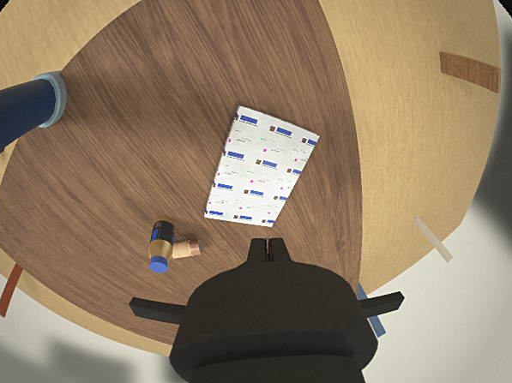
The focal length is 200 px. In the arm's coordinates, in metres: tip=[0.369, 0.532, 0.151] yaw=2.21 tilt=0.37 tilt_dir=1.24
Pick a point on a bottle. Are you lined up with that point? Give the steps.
Bottle: pixel (161, 243)
Going straight down, the gripper lands at: (230, 140)
Error right in the picture ≈ -0.133 m
Error up in the picture ≈ -0.132 m
Picture right, in the arm's axes = (cos(yaw), sin(yaw)) = (cos(2.21), sin(2.21)) = (-0.597, 0.803)
Picture up, in the arm's axes = (-sin(yaw), cos(yaw)) = (-0.803, -0.597)
Move = error right * picture right + error up * picture up = -0.133 * (-0.597, 0.803) + (-0.132) * (-0.803, -0.597) = (0.185, -0.028) m
Target = tip + move = (0.369, 0.532) + (0.185, -0.028) = (0.554, 0.504) m
Length of the move = sqrt(0.185^2 + (-0.028)^2) = 0.187 m
Lined up (within 0.02 m)? 0.187 >= 0.02, so no
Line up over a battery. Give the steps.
Battery: pixel (187, 248)
Going straight down, the gripper lands at: (230, 140)
Error right in the picture ≈ -0.107 m
Error up in the picture ≈ -0.201 m
Picture right, in the arm's axes = (cos(yaw), sin(yaw)) = (cos(2.21), sin(2.21)) = (-0.597, 0.803)
Picture up, in the arm's axes = (-sin(yaw), cos(yaw)) = (-0.803, -0.597)
Move = error right * picture right + error up * picture up = -0.107 * (-0.597, 0.803) + (-0.201) * (-0.803, -0.597) = (0.225, 0.034) m
Target = tip + move = (0.369, 0.532) + (0.225, 0.034) = (0.594, 0.566) m
Length of the move = sqrt(0.225^2 + 0.034^2) = 0.228 m
Lined up already (within 0.02 m)? 0.228 >= 0.02, so no
